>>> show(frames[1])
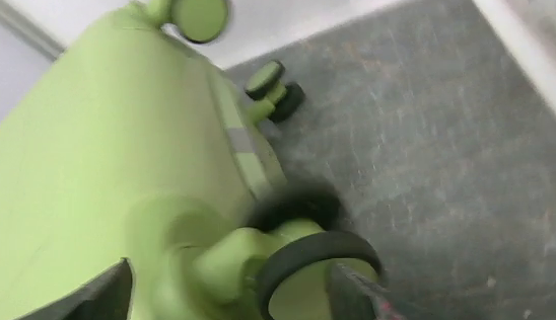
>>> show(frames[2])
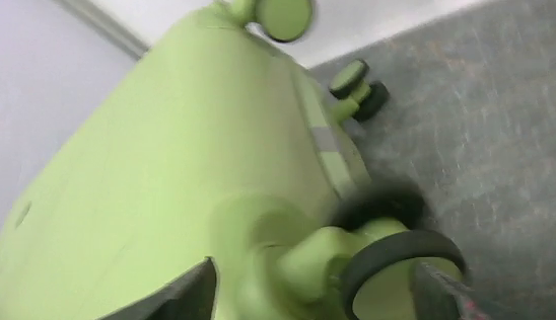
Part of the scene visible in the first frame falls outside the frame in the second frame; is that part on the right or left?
Right
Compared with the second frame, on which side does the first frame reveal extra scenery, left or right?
Right
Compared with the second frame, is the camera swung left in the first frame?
No
